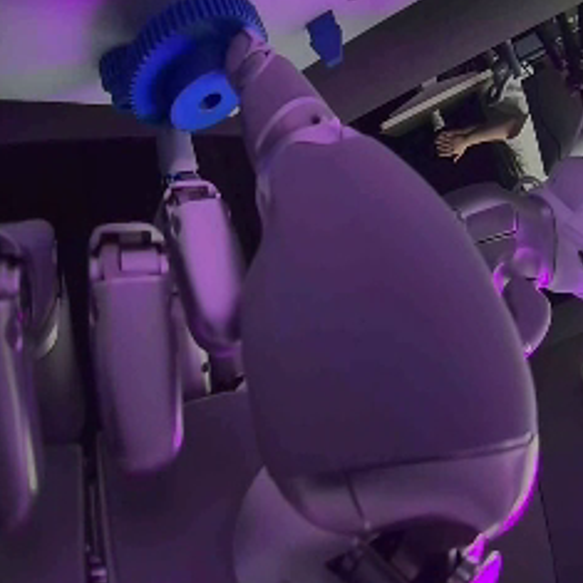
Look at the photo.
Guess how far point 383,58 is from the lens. Around 30.8 cm
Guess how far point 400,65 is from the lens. Around 36.5 cm
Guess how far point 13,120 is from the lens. Around 12.5 cm
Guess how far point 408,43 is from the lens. Around 29.1 cm
